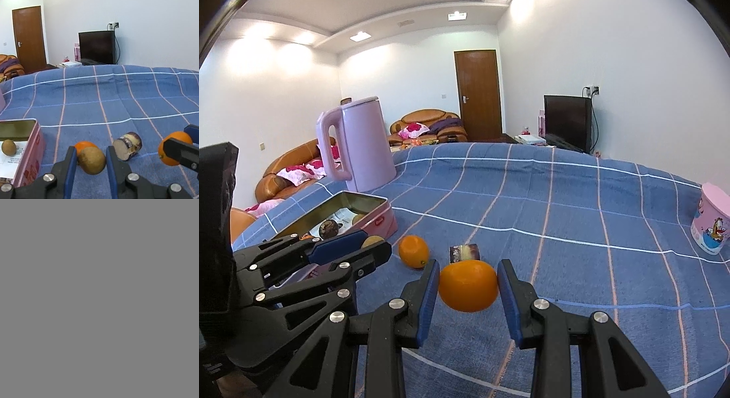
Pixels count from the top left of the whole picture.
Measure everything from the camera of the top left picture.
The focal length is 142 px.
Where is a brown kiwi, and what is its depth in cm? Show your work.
Location: (92, 160)
Opposite edges: (82, 149), (102, 170)
Size in the image = sqrt((102 - 82)**2 + (170 - 149)**2) = 29 px
True size ~ 2.5 cm
Distance from the camera = focal length * true size / size in the image = 142 * 2.5 / 29 = 12.2 cm
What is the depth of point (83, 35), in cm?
183.0
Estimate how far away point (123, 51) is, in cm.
155.6
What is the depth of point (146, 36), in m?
1.20
